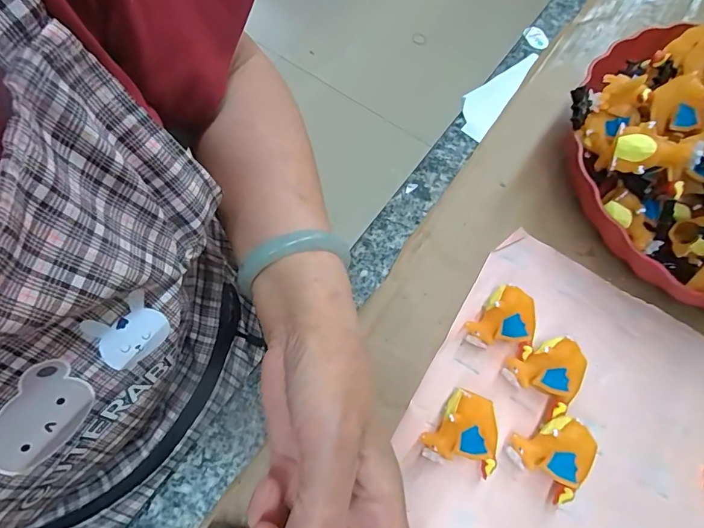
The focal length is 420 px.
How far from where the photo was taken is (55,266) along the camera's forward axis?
15.3cm

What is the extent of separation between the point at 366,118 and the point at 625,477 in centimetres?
119.2

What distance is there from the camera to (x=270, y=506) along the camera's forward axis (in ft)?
0.626

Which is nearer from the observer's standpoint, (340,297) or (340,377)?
(340,377)

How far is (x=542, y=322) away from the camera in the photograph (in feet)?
0.974

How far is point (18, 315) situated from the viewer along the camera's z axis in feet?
0.461

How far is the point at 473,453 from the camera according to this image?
0.779ft

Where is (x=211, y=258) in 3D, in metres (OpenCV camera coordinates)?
(-0.114, -0.005, 0.344)

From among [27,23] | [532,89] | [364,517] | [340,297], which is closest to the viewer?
[27,23]

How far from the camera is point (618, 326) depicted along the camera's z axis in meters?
0.295

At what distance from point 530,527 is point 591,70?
315 millimetres

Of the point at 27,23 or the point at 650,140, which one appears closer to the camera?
the point at 27,23

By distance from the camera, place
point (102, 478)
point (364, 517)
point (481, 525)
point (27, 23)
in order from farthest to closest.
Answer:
point (102, 478) > point (481, 525) > point (364, 517) > point (27, 23)

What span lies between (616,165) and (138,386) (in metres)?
0.314

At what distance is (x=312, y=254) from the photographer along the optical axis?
22.7cm

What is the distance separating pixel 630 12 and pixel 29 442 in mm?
566

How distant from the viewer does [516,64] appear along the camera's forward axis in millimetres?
393

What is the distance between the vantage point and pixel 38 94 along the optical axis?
147mm

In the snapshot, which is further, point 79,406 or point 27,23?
point 79,406

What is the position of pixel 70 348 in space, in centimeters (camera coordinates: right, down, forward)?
(-12.2, 3.7, 18.3)

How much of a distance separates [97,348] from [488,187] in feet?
0.927

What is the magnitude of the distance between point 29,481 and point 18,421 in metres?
0.035

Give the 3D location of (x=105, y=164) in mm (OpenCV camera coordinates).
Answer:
(-99, -40, 169)
